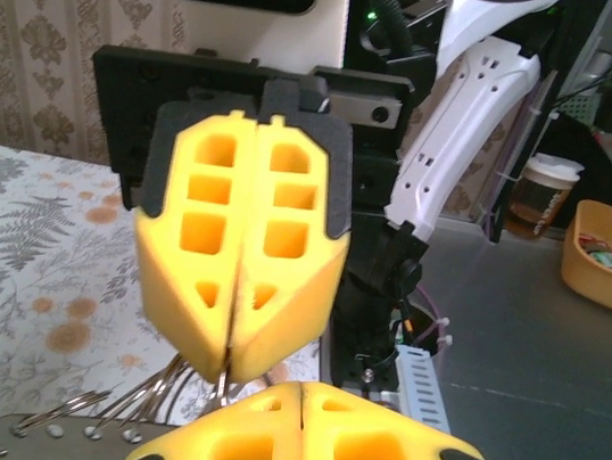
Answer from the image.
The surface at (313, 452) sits 0.064 m from the camera.
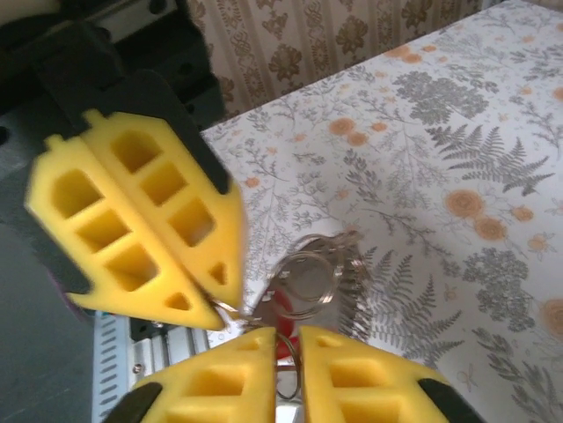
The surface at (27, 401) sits 0.367 m from the camera.
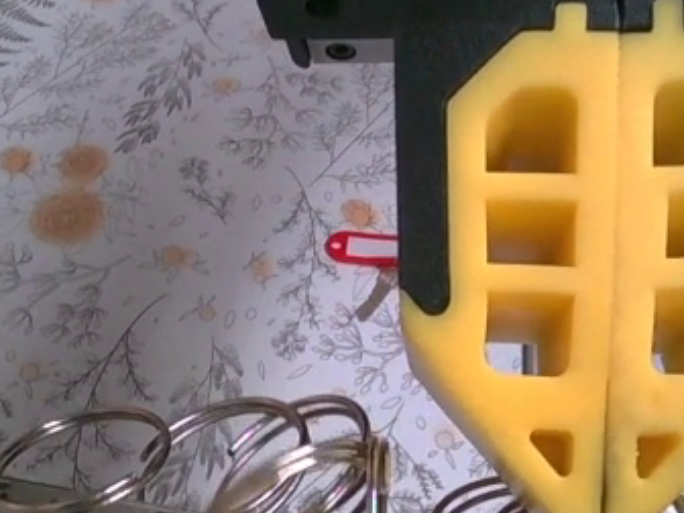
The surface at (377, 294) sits 0.423 m from the camera.
